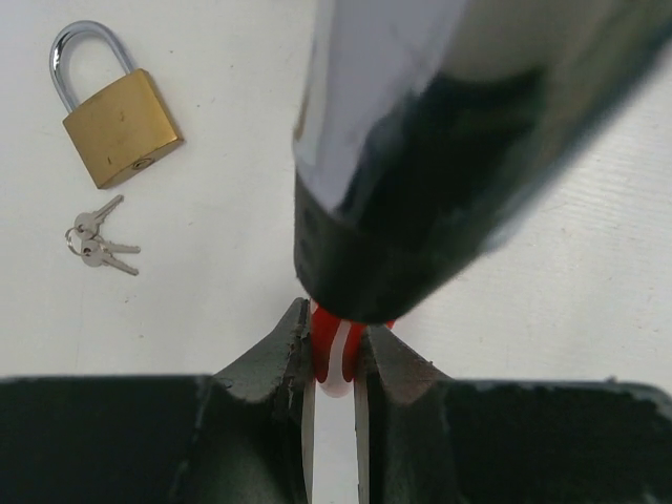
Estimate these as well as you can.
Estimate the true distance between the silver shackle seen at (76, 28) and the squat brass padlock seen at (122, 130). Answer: 7.8 cm
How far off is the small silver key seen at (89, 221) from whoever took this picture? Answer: 28.5 cm
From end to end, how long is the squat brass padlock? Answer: 10.5 cm
